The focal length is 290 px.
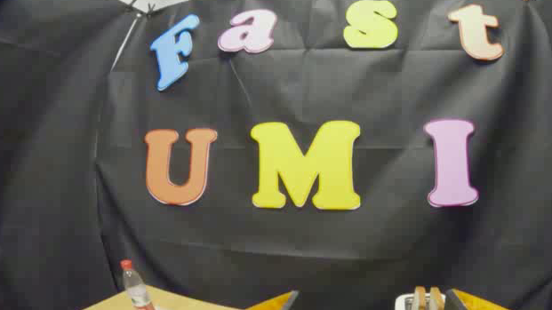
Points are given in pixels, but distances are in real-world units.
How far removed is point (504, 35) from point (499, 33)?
0.022 meters

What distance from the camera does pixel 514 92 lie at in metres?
0.670

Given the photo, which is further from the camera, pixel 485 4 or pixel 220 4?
pixel 220 4

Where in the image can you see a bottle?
(140, 293)

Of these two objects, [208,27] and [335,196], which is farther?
[208,27]

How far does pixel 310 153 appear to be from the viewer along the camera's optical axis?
889 mm

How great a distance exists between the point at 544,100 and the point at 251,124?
999 mm

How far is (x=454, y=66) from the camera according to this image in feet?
2.540

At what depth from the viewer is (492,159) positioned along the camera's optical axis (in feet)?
2.258

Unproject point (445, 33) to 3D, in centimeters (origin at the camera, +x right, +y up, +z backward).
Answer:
(55.6, 52.3, -80.7)

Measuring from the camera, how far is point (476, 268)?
0.655 meters

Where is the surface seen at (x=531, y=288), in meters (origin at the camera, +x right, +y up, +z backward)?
(0.763, -0.508, -0.539)

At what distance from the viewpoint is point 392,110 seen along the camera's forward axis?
83.2 centimetres

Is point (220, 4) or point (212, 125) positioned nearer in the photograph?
point (212, 125)

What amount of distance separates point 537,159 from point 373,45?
0.709m

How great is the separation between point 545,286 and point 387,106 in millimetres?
905

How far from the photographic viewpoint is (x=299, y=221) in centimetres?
85.7

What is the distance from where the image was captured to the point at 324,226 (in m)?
0.830
